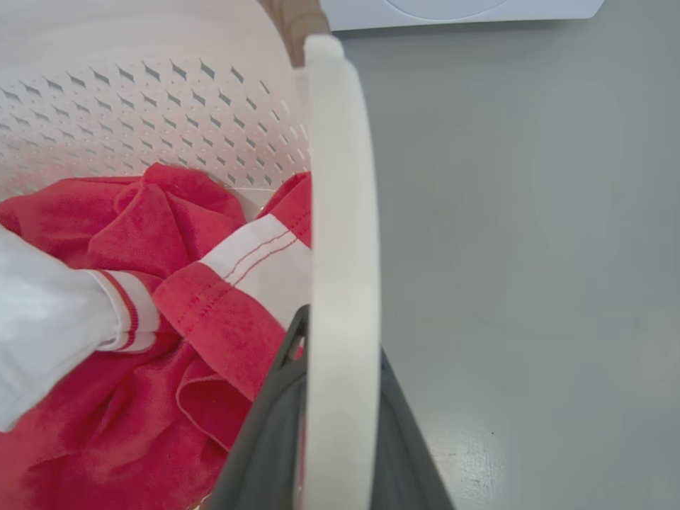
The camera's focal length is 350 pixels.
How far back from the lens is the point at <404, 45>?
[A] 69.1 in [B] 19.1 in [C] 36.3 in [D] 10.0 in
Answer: D
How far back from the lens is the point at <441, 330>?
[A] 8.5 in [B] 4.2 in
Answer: A
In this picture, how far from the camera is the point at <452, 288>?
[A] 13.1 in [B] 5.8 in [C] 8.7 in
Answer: C
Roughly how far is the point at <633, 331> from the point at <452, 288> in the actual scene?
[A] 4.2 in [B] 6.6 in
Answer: A
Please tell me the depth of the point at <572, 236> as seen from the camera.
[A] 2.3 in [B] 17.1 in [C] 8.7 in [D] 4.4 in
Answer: C
